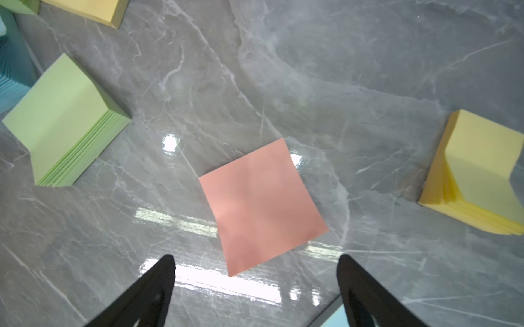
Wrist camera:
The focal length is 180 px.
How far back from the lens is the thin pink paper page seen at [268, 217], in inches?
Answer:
6.0 in
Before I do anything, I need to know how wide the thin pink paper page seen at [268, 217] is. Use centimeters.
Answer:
7.9 cm
